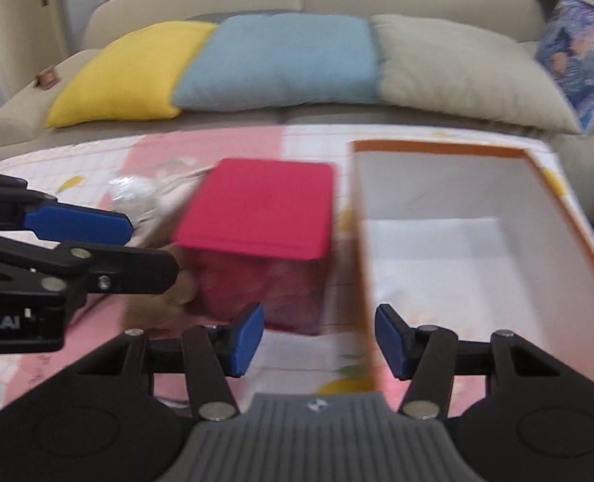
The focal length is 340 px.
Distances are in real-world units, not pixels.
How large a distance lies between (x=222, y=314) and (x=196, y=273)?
0.057 meters

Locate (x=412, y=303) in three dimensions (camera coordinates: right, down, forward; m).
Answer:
(0.118, 0.065, 0.341)

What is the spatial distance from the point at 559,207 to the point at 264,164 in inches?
11.70

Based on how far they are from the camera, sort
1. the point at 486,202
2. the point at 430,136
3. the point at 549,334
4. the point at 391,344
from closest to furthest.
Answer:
the point at 391,344 < the point at 549,334 < the point at 486,202 < the point at 430,136

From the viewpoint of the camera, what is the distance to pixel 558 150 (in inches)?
23.86

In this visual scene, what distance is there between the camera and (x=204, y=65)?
63.7cm

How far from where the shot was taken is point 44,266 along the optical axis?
83 millimetres

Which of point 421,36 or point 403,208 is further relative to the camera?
point 421,36

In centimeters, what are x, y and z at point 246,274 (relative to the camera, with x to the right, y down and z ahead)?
(-4.1, 2.8, 28.4)

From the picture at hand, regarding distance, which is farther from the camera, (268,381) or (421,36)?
(421,36)

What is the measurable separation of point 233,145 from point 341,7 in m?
0.854

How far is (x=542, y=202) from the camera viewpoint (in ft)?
0.993

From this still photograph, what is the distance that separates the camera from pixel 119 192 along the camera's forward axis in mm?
334

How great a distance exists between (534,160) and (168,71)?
700 mm

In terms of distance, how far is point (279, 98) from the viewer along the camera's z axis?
628 mm

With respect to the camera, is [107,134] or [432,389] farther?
[107,134]

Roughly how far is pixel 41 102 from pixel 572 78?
4.901 feet

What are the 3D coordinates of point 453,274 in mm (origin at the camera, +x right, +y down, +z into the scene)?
(174, 38, 360)

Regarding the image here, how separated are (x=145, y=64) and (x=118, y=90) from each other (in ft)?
0.286

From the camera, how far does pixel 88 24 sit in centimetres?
111.0

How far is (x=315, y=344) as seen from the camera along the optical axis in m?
0.322

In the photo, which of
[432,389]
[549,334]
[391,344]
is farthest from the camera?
[549,334]

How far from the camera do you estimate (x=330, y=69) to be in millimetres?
596
